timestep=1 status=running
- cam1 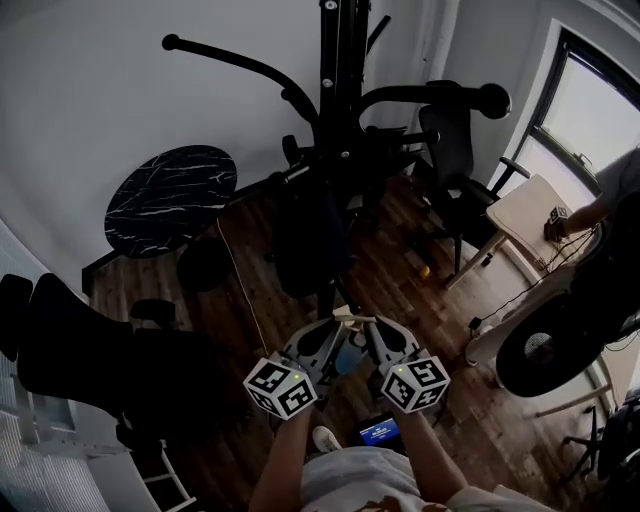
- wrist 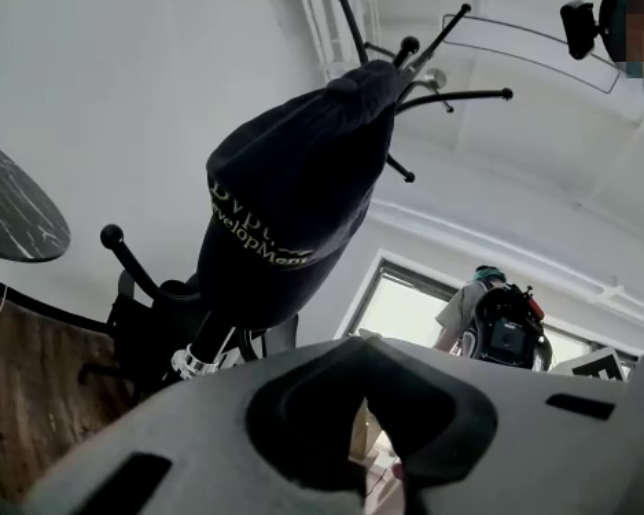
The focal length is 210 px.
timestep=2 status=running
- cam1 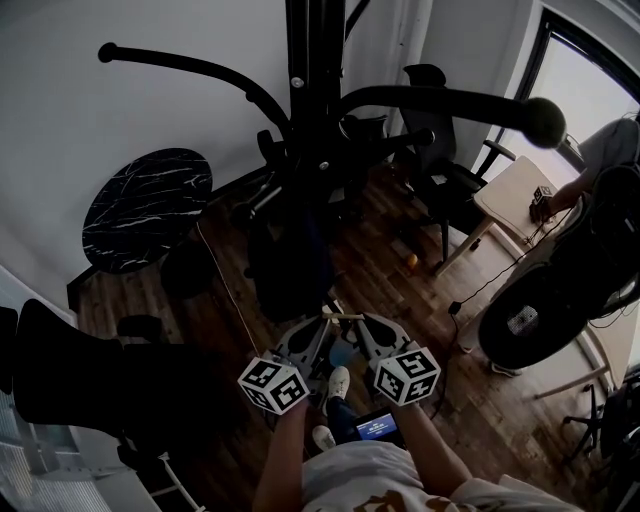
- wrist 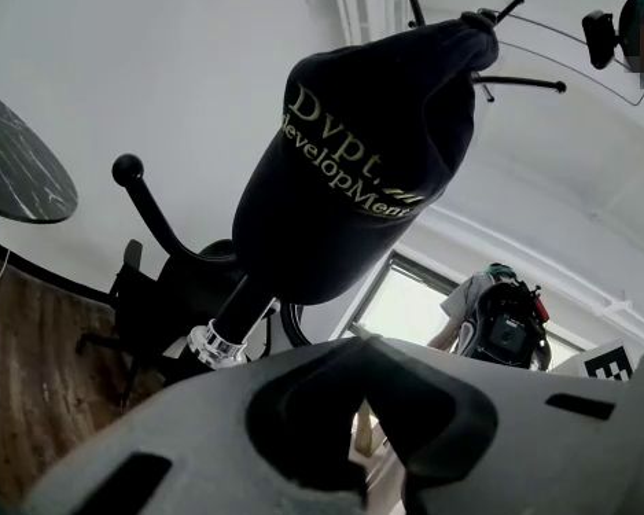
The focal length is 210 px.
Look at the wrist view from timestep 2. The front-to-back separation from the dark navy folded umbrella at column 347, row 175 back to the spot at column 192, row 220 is 4.4 ft.
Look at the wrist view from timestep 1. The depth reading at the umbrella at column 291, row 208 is 0.4 ft.
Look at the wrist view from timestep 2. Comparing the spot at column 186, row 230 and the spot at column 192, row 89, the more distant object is the spot at column 186, row 230.
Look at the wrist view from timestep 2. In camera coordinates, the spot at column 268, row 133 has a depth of 4.9 ft.
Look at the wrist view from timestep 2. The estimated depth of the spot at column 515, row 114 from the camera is 3.8 ft.
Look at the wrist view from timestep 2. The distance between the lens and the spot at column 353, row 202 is 0.3 ft.
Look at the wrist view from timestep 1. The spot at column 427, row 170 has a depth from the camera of 6.4 ft.
